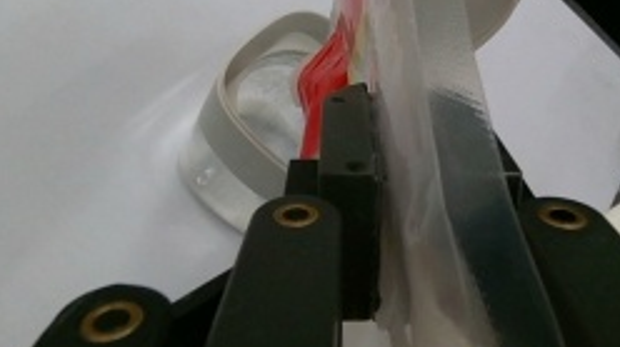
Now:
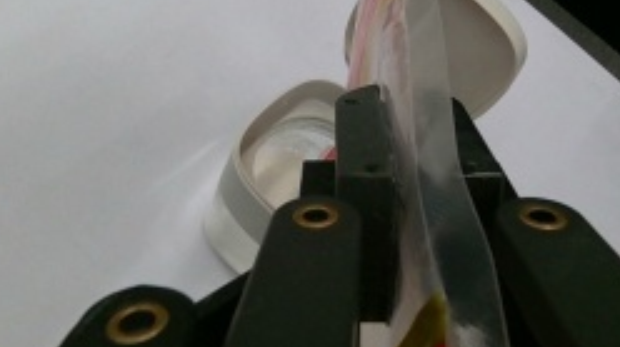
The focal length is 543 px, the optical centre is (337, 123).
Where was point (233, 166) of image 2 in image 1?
[217, 99]
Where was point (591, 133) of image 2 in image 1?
[564, 80]
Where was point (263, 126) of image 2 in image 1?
[246, 59]
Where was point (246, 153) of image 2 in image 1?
[231, 85]
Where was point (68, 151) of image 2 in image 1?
[32, 84]
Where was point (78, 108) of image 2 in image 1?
[42, 39]
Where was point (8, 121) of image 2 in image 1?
out of view
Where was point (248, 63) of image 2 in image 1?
out of view
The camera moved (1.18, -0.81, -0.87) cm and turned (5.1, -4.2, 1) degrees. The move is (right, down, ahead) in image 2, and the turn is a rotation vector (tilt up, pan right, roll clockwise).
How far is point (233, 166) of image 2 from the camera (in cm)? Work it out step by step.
Match in image 1: (217, 99)
Lens distortion: small
Without the rotation = (217, 99) rotated by (-5.1, 4.2, -1) degrees = (258, 149)
Parallax in x = 258 − 233 = 25 px
Pixels from centre = 258 − 337 = -79 px
Depth = (focal length × move right − pixels from centre × move ahead) / parallax = (543 × 1.18 − (-79) × (-0.87)) / 25 = (640.74 − 68.73) / 25 = 572.01 / 25 = 22.9 cm
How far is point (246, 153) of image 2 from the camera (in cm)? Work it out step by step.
Match in image 1: (231, 85)
Lens distortion: small
Without the rotation = (231, 85) rotated by (-5.1, 4.2, -1) degrees = (272, 135)
Parallax in x = 272 − 246 = 26 px
Pixels from centre = 272 − 337 = -65 px
Depth = (focal length × move right − pixels from centre × move ahead) / parallax = (543 × 1.18 − (-65) × (-0.87)) / 26 = (640.74 − 56.55) / 26 = 584.19 / 26 = 22.5 cm
